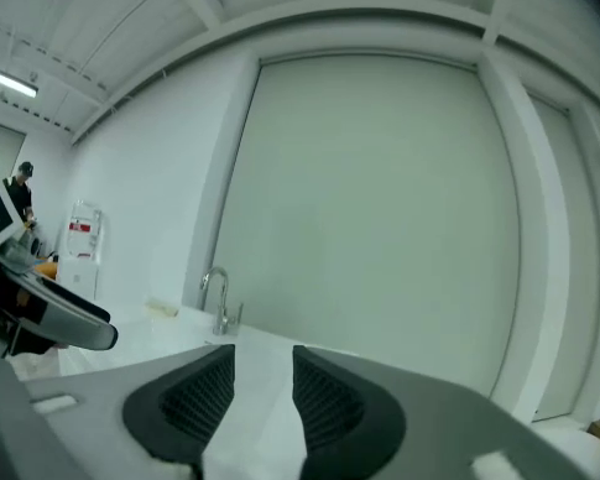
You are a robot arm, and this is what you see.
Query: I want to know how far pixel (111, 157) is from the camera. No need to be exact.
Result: It's roughly 1161 millimeters from the lens.
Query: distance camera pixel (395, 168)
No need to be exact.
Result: Maybe 818 millimeters.
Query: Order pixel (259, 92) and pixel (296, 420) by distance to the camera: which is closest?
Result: I'd say pixel (296, 420).
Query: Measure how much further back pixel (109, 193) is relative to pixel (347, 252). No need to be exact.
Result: Pixel (109, 193) is farther by 261 millimeters.
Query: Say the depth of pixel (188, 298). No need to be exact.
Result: I'd say 764 millimeters.
